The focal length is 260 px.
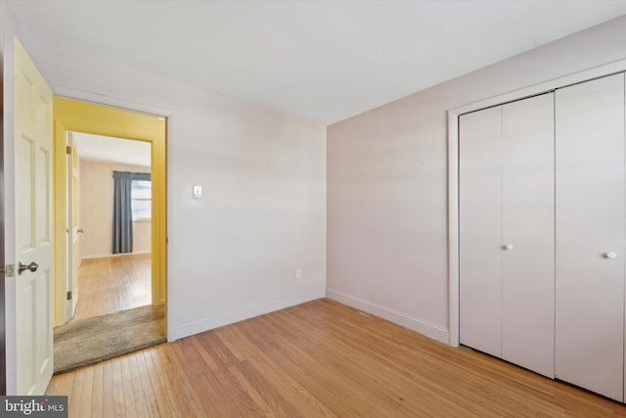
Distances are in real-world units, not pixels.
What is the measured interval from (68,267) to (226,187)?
2022mm

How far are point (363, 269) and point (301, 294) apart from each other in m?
0.89

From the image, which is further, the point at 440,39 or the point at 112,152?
the point at 112,152

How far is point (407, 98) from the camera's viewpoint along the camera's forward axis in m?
2.74

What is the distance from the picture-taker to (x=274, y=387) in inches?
72.9

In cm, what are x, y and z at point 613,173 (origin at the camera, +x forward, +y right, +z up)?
(166, 189, 22)

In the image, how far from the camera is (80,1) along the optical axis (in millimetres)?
1507

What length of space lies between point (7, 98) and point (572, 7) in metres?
3.04

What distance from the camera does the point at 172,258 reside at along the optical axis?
2.45 meters

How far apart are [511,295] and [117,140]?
584cm

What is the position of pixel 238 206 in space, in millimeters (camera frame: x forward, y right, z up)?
(2873, -815, 32)

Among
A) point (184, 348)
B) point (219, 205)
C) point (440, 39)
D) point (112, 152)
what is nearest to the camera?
point (440, 39)

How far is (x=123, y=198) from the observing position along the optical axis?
6859mm

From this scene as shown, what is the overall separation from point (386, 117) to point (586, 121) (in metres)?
1.61

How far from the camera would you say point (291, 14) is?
5.26 feet

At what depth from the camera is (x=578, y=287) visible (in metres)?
1.79

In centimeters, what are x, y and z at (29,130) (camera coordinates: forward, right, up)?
(145, -156, 43)

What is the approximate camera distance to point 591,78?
68.2 inches

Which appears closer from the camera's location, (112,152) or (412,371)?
(412,371)

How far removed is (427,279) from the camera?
2.59 m

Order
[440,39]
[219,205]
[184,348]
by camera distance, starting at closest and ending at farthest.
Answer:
[440,39] → [184,348] → [219,205]

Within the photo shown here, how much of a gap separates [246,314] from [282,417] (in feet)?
4.85

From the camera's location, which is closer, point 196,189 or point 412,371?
point 412,371
